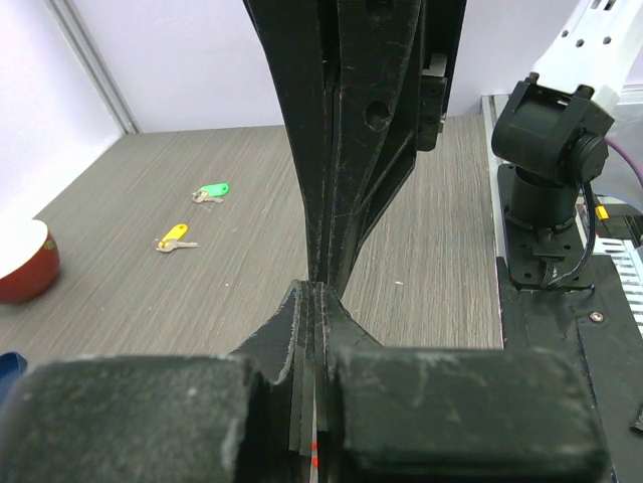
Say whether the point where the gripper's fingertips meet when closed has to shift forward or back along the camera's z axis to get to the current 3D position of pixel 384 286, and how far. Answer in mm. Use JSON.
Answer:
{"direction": "forward", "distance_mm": 258}

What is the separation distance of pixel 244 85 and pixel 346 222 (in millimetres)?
652

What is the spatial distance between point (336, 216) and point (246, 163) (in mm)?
520

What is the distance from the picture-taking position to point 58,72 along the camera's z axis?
2.313 feet

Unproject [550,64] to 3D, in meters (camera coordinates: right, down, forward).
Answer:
(0.191, -0.150, 0.328)

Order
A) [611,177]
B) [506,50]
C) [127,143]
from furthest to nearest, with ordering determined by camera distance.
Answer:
[127,143] > [506,50] > [611,177]

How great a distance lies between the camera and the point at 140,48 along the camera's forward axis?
725mm

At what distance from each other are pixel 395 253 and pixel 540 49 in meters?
0.412

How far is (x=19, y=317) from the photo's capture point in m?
0.473

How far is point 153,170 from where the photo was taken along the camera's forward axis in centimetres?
67.8

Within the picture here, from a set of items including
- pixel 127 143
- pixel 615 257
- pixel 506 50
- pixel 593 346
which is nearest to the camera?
pixel 593 346

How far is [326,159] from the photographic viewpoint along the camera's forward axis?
0.137 metres

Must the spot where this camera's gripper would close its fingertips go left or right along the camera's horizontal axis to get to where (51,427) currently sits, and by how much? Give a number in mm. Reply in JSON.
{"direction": "left", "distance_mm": 18}

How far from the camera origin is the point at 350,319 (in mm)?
105

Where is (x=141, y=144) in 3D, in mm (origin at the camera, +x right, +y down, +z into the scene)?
(-354, -193, 765)

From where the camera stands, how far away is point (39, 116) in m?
0.675

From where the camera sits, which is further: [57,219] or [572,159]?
[57,219]

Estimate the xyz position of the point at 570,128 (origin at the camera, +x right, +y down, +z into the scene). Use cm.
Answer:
(19.9, -9.3, 31.4)

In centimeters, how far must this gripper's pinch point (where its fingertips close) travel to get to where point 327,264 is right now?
1.4

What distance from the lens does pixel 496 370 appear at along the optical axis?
0.110 ft

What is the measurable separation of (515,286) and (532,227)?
0.241ft

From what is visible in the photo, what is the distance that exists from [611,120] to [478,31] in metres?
0.331

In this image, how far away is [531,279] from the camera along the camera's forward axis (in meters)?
0.372

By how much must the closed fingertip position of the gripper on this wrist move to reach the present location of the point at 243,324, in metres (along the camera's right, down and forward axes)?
(-0.077, 0.065, 0.255)

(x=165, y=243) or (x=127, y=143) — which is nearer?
(x=165, y=243)

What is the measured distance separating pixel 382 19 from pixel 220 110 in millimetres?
728

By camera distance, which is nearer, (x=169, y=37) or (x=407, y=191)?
(x=407, y=191)
